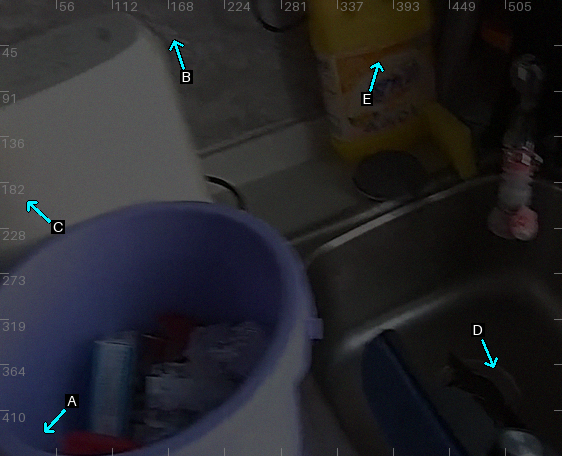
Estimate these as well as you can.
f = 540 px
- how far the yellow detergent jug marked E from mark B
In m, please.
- 0.220 m.
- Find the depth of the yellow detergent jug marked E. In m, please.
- 0.550 m.
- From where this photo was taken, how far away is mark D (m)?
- 0.568 m.
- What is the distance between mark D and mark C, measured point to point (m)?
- 0.509 m.
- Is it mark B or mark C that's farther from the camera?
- Mark B.
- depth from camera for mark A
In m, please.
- 0.301 m.
